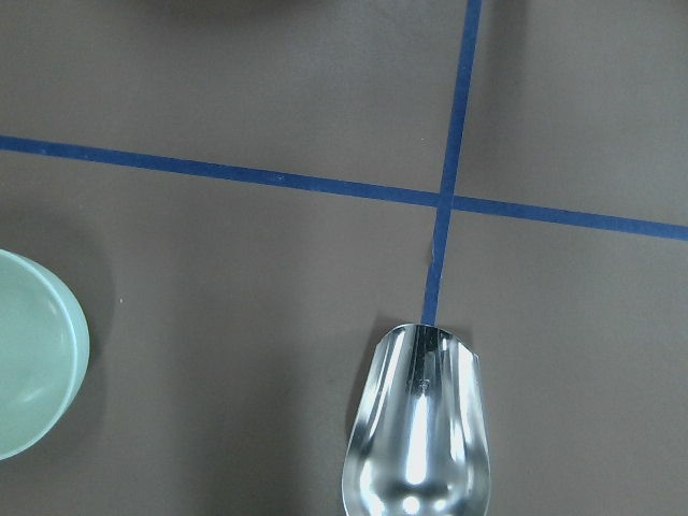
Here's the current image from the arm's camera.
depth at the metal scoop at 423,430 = 33.8 centimeters
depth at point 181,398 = 36.0 centimeters
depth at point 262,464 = 36.1 centimeters
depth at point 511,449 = 36.1 centimeters
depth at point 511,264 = 35.6 centimeters
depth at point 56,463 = 36.2 centimeters
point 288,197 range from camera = 35.5 centimeters
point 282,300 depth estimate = 35.8 centimeters
